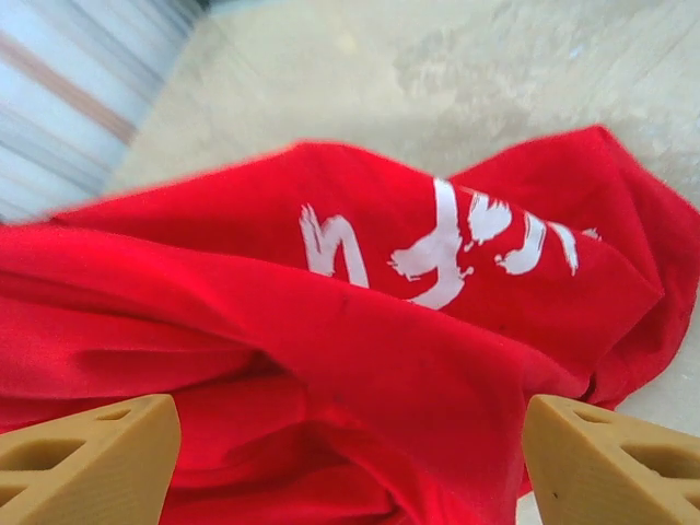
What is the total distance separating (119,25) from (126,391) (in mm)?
769

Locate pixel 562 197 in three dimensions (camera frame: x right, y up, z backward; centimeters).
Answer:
(14.0, 4.1, -27.8)

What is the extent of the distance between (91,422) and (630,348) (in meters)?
0.259

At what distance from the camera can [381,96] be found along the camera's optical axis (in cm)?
44.5

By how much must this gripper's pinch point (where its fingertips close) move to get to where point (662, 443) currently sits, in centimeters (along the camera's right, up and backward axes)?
(5.2, 0.3, 2.3)

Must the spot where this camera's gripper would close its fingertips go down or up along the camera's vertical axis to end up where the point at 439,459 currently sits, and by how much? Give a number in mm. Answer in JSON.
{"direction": "down", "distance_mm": 36}

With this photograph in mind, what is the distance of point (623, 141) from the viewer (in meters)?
0.306

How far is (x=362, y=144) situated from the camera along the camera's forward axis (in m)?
0.432

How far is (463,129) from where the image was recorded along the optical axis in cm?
37.8

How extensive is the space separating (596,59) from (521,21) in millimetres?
89

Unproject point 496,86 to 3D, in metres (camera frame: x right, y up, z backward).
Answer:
(0.132, 0.153, -0.380)

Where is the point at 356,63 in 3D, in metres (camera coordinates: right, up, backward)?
(0.010, 0.222, -0.486)

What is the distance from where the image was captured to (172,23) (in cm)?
76.9

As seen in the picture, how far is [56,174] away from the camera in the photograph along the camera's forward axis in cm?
67.0

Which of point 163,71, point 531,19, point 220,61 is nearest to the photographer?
point 531,19

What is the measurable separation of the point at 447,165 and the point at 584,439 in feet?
1.061

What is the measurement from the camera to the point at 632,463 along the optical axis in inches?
2.53

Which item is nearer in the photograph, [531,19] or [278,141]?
[531,19]

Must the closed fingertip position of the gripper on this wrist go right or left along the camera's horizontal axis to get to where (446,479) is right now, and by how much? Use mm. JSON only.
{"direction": "right", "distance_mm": 34}

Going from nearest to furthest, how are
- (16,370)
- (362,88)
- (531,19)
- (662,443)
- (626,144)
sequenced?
1. (662,443)
2. (16,370)
3. (626,144)
4. (531,19)
5. (362,88)

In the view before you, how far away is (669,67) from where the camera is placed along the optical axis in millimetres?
310

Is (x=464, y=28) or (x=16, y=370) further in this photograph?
(x=464, y=28)

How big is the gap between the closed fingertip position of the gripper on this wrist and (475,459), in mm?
79

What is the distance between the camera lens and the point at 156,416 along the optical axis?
0.280 ft

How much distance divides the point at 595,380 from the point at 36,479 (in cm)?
24.6

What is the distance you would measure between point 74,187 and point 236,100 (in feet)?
1.081

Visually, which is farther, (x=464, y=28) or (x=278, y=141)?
(x=278, y=141)
